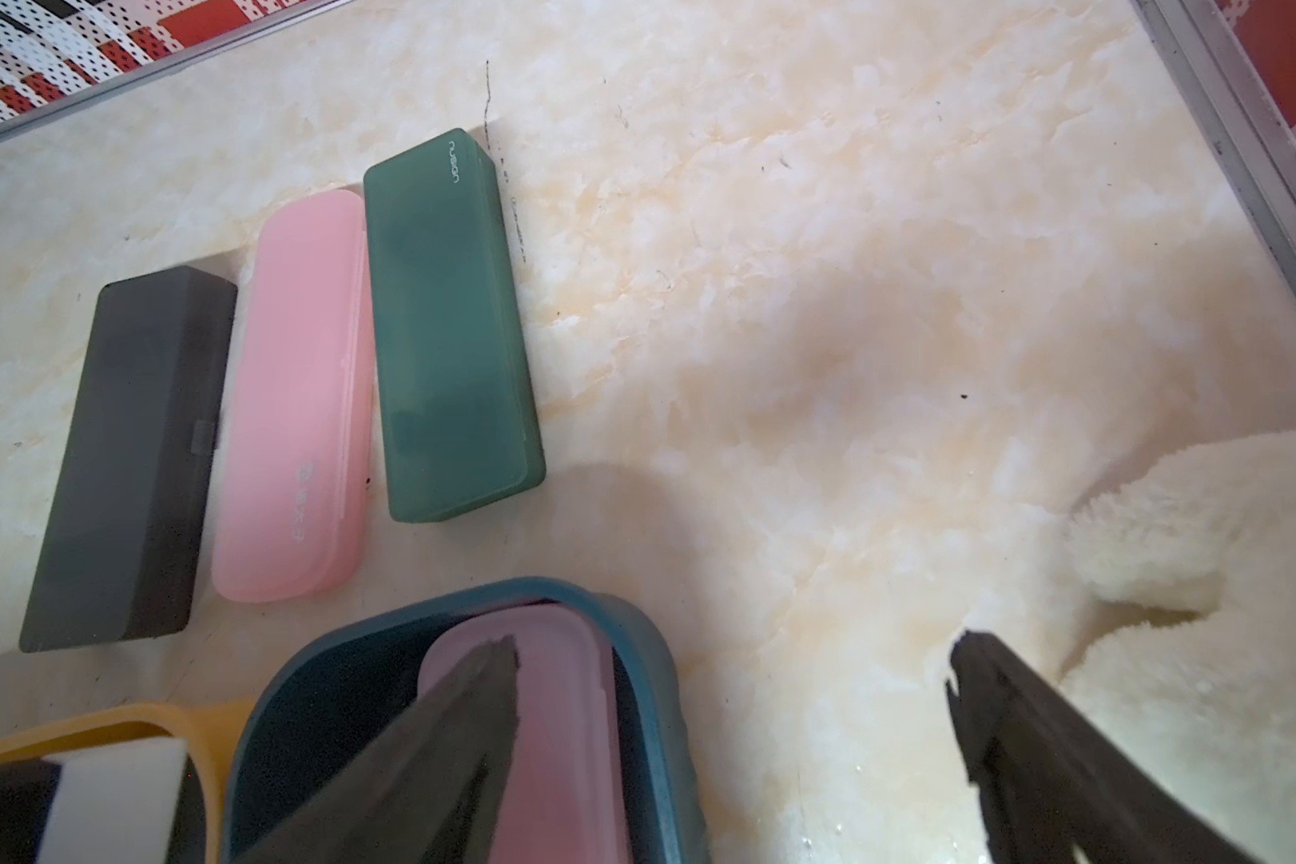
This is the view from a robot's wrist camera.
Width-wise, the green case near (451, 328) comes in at eight centimetres.
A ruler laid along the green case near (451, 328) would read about twenty-one centimetres.
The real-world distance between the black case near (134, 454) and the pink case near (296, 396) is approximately ten centimetres.
